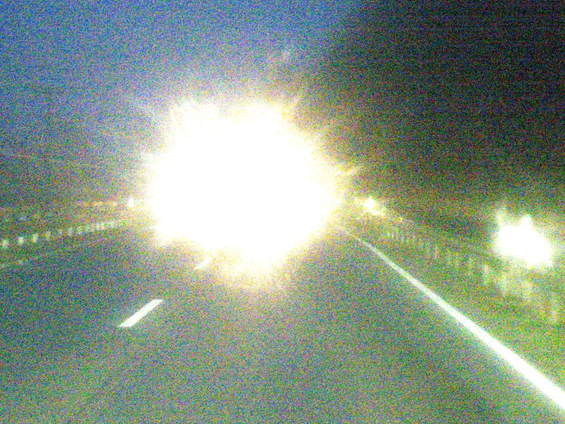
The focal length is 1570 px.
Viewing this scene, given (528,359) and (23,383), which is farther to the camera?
(528,359)

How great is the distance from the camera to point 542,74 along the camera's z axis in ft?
149

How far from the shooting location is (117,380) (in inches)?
465

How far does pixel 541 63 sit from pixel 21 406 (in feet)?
119

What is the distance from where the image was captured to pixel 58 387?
36.7 feet

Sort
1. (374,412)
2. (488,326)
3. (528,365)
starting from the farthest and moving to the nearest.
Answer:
1. (488,326)
2. (528,365)
3. (374,412)

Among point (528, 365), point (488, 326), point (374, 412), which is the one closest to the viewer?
point (374, 412)

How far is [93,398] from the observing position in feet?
36.0

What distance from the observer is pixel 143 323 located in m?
17.0

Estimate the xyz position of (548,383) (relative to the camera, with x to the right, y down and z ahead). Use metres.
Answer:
(2.06, 1.31, 12.04)

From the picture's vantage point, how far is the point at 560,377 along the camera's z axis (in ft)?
40.1

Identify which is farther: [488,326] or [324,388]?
[488,326]

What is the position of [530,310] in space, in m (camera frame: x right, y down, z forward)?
(2.77, 1.09, 17.41)

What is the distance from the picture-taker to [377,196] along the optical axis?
192 ft

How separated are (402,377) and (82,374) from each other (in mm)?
2528

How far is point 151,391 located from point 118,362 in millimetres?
1919

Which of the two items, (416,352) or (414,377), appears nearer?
(414,377)

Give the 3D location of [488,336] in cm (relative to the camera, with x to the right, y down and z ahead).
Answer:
(212, 127, 1609)

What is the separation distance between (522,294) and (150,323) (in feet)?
21.5

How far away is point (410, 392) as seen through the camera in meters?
11.3

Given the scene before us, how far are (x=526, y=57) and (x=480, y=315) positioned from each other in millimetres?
27884

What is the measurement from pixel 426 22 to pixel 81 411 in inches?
1906

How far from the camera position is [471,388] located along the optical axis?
11.6 meters
